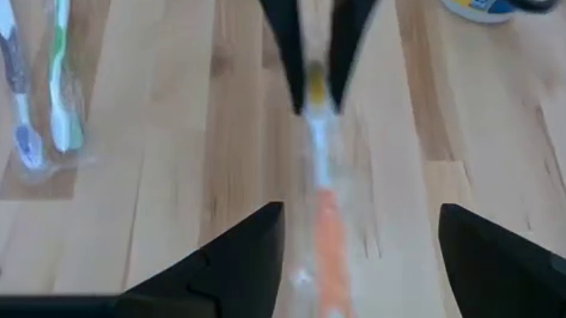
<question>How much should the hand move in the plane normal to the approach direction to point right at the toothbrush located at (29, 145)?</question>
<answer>left 22.1 cm, then down 3.6 cm</answer>
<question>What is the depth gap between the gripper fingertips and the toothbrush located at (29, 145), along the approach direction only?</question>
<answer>16.1 cm</answer>
